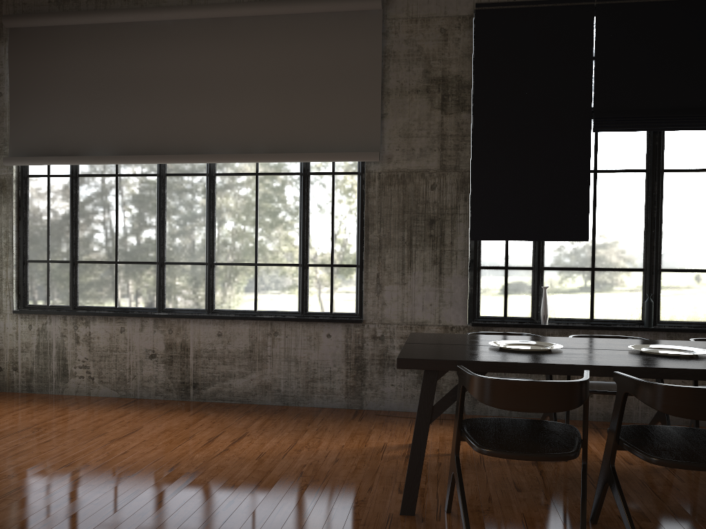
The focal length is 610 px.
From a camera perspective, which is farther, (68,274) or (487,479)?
(68,274)

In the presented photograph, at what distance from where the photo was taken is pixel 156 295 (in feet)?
23.7

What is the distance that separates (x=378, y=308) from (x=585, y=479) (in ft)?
11.3

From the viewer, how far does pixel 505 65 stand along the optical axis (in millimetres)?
6489

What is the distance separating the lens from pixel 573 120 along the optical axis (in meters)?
6.40

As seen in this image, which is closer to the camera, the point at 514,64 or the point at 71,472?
the point at 71,472

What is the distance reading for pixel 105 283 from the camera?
7319 mm

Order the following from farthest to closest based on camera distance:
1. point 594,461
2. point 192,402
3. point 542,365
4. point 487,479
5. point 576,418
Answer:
point 192,402, point 576,418, point 594,461, point 487,479, point 542,365

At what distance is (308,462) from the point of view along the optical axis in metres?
4.91

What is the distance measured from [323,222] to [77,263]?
3051 millimetres

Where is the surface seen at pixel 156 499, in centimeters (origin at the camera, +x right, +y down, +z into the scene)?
(-131, 144, 408)

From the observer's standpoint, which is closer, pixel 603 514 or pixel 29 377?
pixel 603 514

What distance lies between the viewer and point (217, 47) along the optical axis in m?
6.88

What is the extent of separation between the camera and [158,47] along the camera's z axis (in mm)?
6988

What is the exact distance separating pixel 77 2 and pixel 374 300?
495 cm

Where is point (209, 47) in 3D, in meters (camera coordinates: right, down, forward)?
(-1.61, -2.68, 6.89)

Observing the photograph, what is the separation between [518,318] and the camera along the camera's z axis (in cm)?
660

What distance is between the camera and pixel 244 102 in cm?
687

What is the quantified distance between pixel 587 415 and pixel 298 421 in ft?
11.0

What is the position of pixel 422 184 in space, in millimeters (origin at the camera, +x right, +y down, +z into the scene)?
(759, -1086, 6631)

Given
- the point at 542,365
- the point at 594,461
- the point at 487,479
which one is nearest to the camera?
the point at 542,365

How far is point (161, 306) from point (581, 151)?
16.4ft

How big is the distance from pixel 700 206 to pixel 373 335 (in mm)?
3662
